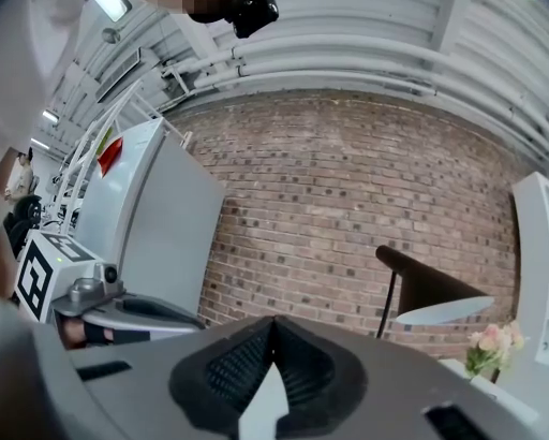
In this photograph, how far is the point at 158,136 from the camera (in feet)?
1.538

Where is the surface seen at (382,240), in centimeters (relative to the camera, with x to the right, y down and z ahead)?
(55.9, 10.1, 74.7)

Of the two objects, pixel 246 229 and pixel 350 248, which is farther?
pixel 246 229

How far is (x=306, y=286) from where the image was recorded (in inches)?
30.47

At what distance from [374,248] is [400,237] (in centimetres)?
16.1

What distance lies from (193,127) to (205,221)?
3.845 feet

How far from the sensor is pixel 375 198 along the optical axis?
816 mm

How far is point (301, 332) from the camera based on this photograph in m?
0.076

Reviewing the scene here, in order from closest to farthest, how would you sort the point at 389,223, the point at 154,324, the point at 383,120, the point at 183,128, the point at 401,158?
the point at 154,324 < the point at 389,223 < the point at 401,158 < the point at 383,120 < the point at 183,128

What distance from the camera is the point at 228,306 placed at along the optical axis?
83.3 cm

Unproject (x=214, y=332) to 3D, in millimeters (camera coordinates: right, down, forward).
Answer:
(-32, 59, 72)

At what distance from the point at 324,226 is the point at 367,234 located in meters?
0.230

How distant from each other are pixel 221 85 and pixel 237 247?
143.5 cm

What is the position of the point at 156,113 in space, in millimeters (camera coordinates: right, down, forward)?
(-844, -784, 914)

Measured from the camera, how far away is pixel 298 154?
1.005 m

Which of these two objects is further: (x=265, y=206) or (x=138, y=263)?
(x=265, y=206)

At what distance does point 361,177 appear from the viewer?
2.844 ft

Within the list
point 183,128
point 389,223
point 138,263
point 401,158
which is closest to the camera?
point 138,263

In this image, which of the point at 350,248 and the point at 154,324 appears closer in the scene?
the point at 154,324

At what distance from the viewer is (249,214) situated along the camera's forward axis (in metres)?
0.964

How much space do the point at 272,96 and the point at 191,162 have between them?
1.083m

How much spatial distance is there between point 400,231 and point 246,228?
86.2cm

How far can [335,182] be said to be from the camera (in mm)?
894
